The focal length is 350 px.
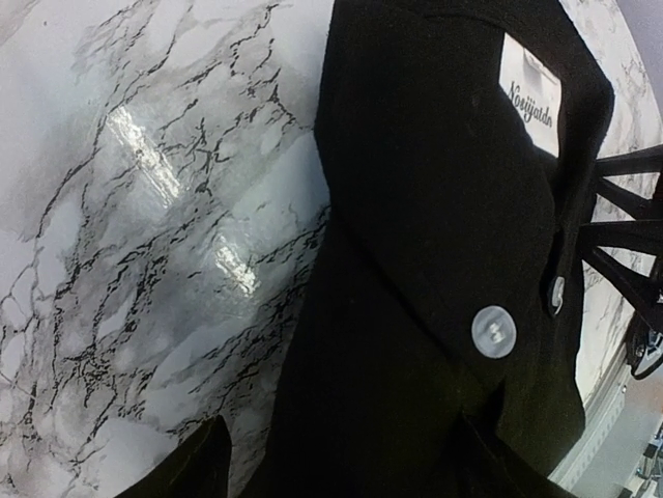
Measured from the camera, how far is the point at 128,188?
3.96 inches

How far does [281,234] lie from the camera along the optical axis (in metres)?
0.12

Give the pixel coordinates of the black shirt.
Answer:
(435, 208)

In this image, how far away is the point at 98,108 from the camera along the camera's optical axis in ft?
0.30

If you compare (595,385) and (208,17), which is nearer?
(208,17)

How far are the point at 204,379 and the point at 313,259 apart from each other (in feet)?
0.20

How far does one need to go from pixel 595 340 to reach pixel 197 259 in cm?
29.4

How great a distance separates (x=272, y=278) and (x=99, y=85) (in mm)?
95

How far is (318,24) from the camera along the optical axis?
120mm

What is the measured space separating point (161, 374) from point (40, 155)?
89 mm

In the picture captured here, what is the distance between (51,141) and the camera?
87 mm

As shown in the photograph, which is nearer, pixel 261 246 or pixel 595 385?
pixel 261 246

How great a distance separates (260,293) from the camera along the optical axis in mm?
122

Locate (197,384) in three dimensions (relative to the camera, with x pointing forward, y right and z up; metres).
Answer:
(0.115, -0.052, -0.047)

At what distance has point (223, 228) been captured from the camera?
0.12m

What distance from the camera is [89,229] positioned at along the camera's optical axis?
0.316 ft

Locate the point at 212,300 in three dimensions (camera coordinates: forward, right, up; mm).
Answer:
(116, -43, -15)

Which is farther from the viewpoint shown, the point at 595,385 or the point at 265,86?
the point at 595,385
